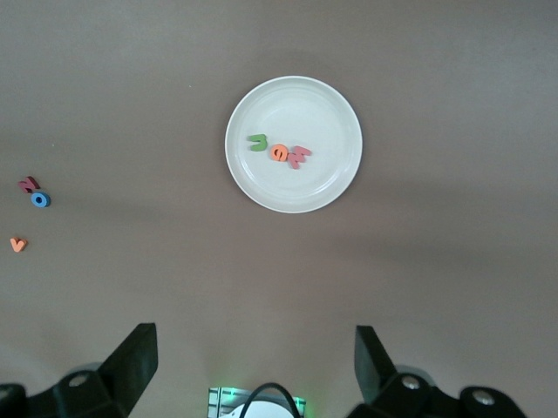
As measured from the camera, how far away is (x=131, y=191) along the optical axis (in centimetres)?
54.5

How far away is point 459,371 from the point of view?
24.77 inches

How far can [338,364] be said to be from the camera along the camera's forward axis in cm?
63.8

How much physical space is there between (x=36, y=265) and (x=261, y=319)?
0.41 meters

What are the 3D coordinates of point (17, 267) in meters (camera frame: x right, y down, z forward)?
(-0.474, 0.103, 0.601)

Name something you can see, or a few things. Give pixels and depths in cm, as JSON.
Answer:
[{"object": "beige plate", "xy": [297, 191], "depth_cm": 53.0}]

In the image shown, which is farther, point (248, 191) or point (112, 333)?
point (112, 333)

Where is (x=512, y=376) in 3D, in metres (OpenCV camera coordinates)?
(0.432, 0.312, 0.626)

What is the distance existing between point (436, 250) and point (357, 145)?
0.23 meters

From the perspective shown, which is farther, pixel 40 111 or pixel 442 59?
pixel 40 111

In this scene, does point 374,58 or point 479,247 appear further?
point 479,247

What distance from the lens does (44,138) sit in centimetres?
52.3

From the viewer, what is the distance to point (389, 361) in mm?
118

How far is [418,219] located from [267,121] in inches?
11.19

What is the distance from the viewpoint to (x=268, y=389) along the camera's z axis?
670 mm

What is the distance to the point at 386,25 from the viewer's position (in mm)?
455

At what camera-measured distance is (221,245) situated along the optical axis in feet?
1.87

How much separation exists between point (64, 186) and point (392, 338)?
624 millimetres
